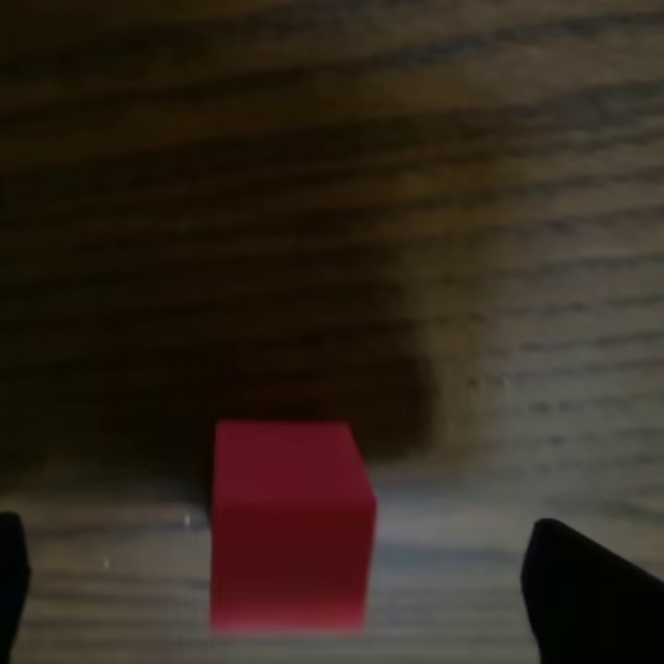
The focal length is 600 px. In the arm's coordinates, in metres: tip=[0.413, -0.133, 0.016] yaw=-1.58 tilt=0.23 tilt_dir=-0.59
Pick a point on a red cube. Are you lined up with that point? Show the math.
Red cube: pixel (294, 495)
Going straight down, the gripper lands at: (268, 554)
Offset right in the image ≈ 0.004 m
Offset up in the image ≈ 0.011 m
Image right, in the arm's axes = (cos(yaw), sin(yaw)) = (cos(-1.58), sin(-1.58)) = (-0.009, -1.000)
Image up, in the arm's axes = (-sin(yaw), cos(yaw)) = (1.000, -0.009)
Move = offset right × image right + offset up × image up = 0.004 × (-0.009, -1.000) + 0.011 × (1.000, -0.009) = (0.011, -0.004) m
Goal = tip + move = (0.413, -0.133) + (0.011, -0.004) = (0.424, -0.137) m
Distance to move = √(0.011² + (-0.004)²) = 0.012 m
Lined up (within 0.02 m)? 0.012 < 0.02, so yes
